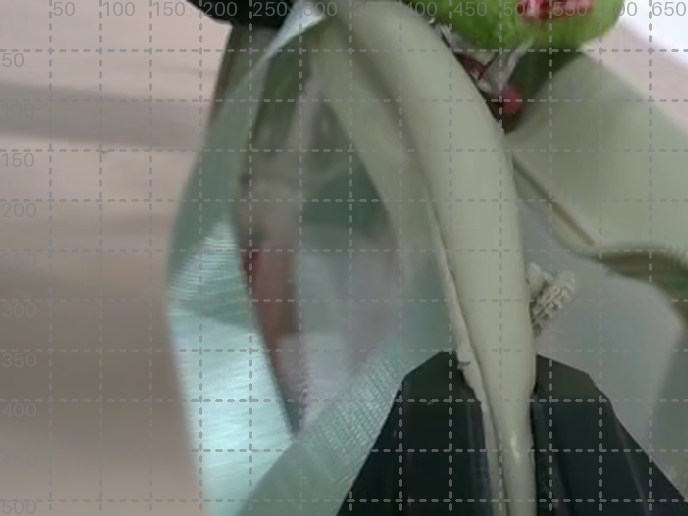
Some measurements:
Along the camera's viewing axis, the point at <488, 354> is 3 inches out.
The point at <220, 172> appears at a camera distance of 8 inches.
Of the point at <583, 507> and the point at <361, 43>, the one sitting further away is the point at <361, 43>.
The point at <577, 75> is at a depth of 7 inches.
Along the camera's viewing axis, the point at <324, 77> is 7 inches out.
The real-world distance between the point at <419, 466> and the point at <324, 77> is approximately 5 inches.
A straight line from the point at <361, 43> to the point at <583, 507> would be 4 inches long.
